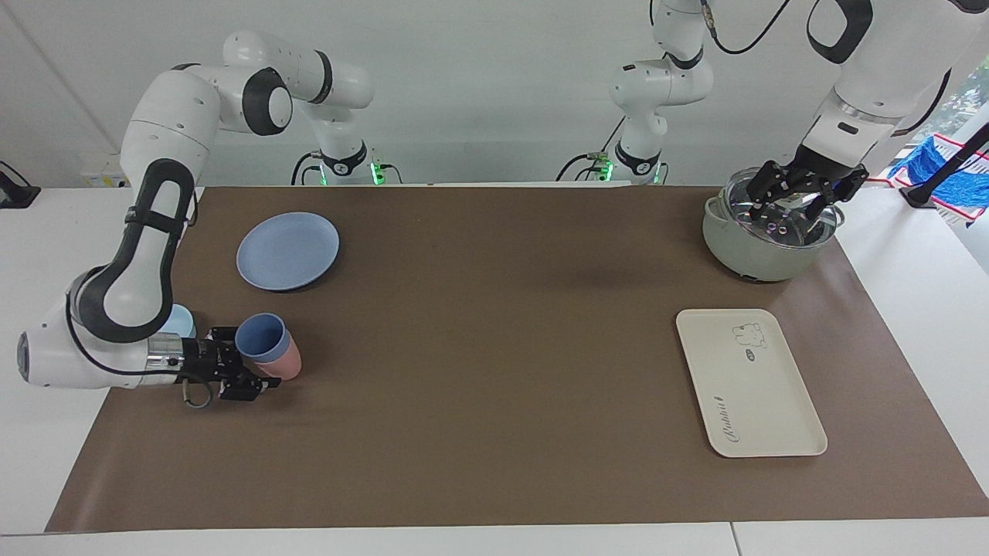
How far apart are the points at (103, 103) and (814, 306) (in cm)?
228.5
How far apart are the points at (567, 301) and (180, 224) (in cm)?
72.3
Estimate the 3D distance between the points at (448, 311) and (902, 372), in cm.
94.2
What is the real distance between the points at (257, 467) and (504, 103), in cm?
142.2
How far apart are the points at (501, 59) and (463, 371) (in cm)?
115.1
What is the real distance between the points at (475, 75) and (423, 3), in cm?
28.6
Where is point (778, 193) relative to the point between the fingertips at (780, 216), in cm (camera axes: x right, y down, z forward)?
-3.9, -2.6, -5.9
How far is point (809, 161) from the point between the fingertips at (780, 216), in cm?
13.0
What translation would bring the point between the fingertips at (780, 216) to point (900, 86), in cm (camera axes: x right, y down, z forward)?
-0.6, -11.2, -22.6
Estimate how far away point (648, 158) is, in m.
1.29
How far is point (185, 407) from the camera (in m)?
0.89
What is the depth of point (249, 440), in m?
0.86
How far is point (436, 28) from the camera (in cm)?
152.2
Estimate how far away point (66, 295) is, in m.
0.63
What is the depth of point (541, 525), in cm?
78.5
